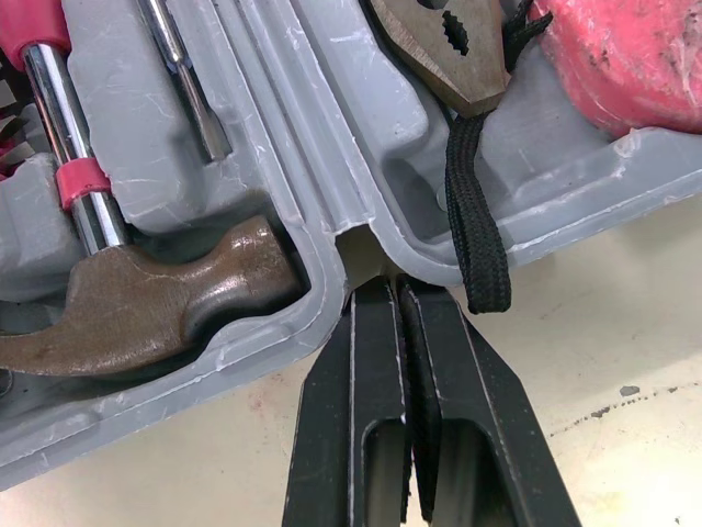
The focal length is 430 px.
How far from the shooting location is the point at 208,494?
0.10 meters

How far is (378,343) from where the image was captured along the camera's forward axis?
0.237 feet

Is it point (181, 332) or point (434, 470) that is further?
point (181, 332)

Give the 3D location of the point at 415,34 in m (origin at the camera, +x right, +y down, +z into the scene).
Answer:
(0.012, -0.044, 0.083)

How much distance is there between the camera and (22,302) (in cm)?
10.2

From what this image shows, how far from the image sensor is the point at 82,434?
0.283 ft

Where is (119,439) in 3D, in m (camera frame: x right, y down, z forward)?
(-0.047, 0.035, 0.086)

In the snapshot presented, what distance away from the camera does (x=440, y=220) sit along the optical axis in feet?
0.28

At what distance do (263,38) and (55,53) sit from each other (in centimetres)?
5.4

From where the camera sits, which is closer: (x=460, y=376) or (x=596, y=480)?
(x=460, y=376)

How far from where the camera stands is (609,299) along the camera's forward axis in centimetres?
8.9

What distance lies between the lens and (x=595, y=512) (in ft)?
0.29

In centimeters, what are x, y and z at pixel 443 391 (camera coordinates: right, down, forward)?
(1.3, 1.8, 6.2)

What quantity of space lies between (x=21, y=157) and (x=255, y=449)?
88 millimetres

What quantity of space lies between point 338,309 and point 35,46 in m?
0.09

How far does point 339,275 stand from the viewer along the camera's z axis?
0.08m

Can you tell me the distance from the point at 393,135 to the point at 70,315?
76mm

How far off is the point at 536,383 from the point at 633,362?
0.067 ft

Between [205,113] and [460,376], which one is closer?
[460,376]

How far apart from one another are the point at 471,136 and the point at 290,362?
0.187ft

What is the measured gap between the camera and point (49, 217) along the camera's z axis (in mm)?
95
